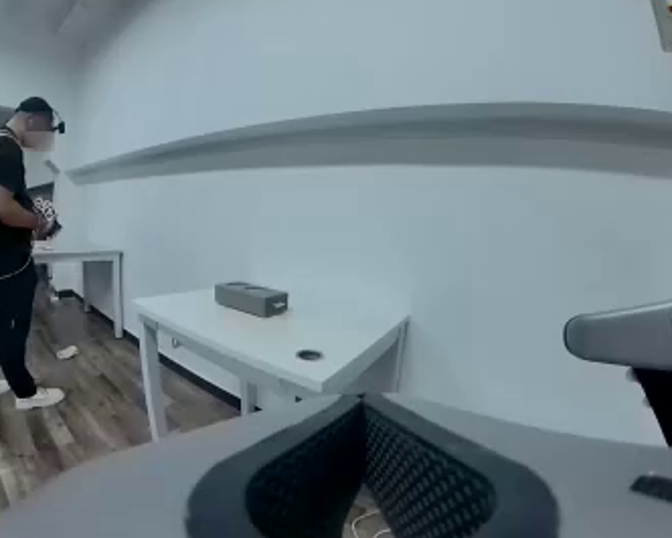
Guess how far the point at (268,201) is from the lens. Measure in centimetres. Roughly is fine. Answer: That's 147 cm.
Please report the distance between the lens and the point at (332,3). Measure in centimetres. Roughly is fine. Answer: Around 104 cm.
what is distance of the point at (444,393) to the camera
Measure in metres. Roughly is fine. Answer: That's 1.10 m.
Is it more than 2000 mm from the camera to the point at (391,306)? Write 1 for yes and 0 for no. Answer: 0
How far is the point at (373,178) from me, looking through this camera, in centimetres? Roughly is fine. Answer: 118 cm from the camera.
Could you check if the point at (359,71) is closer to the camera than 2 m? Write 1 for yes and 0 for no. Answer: 1
